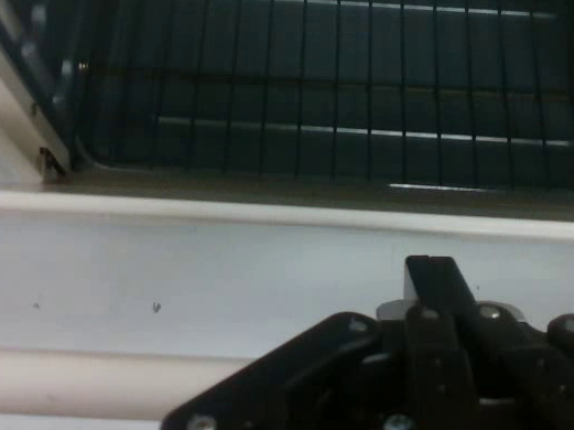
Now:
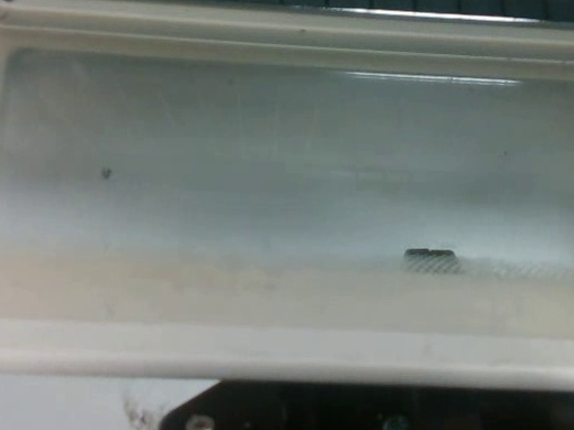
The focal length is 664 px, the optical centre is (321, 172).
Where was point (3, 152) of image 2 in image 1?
[67, 282]
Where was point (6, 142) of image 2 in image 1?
[68, 274]
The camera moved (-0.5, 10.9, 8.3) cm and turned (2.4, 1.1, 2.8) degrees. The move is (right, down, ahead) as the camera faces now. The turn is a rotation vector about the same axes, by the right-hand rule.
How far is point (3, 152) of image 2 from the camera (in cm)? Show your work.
In image 1: (67, 282)
Lens distortion: small
With the camera's turn undone = (67, 282) rotated by (-2.4, -1.1, -2.8) degrees = (57, 325)
Parallax in y = 325 - 152 = 173 px
Pixels from centre = 325 - 172 = 153 px
Depth = (focal length × move down - pixels from centre × move ahead) / parallax = (664 × 10.9 - 153 × 8.3) / 173 = (7237.6 - 1269.9) / 173 = 5967.7 / 173 = 34.5 cm
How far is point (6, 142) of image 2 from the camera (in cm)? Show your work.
In image 1: (68, 274)
Lens distortion: small
With the camera's turn undone = (68, 274) rotated by (-2.4, -1.1, -2.8) degrees = (57, 316)
Parallax in y = 316 - 142 = 174 px
Pixels from centre = 316 - 172 = 144 px
Depth = (focal length × move down - pixels from centre × move ahead) / parallax = (664 × 10.9 - 144 × 8.3) / 174 = (7237.6 - 1195.2) / 174 = 6042.4 / 174 = 34.7 cm
